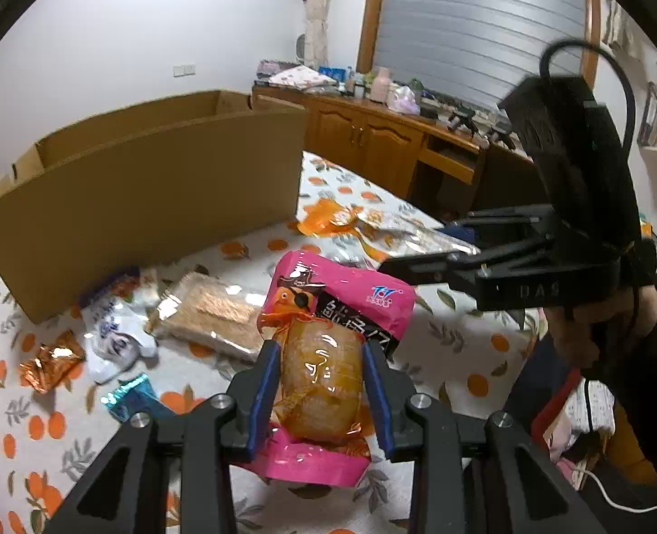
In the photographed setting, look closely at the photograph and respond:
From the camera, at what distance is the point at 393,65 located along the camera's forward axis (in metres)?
1.497

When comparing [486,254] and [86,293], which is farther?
[86,293]

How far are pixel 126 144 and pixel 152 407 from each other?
16.8 centimetres

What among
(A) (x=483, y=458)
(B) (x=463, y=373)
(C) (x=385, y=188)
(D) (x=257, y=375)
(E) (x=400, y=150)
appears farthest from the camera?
(C) (x=385, y=188)

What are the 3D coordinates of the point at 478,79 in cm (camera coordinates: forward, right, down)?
(117.2, 86.7, -109.7)

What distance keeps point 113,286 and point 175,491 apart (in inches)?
6.36

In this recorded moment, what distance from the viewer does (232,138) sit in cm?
19.6

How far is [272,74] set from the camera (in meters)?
1.723

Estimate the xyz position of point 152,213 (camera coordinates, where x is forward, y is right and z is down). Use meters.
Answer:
(0.186, -0.139, -0.043)

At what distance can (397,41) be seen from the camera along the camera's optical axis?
138.4 centimetres

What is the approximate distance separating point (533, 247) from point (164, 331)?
0.792 ft

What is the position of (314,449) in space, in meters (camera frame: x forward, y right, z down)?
(0.089, -0.005, 0.069)

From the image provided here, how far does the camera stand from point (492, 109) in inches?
47.42

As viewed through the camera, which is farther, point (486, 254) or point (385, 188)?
point (385, 188)

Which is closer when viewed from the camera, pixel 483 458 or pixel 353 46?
pixel 483 458

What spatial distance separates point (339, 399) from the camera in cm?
9.7

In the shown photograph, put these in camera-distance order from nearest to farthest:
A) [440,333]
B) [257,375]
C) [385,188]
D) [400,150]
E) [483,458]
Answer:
[483,458]
[257,375]
[440,333]
[400,150]
[385,188]

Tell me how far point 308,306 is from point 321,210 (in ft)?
0.261

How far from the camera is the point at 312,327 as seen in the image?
0.397ft

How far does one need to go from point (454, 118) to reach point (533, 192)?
0.727m

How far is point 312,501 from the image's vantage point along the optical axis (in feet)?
0.358

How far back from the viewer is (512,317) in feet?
0.773

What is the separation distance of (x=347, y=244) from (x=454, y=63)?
169.9cm
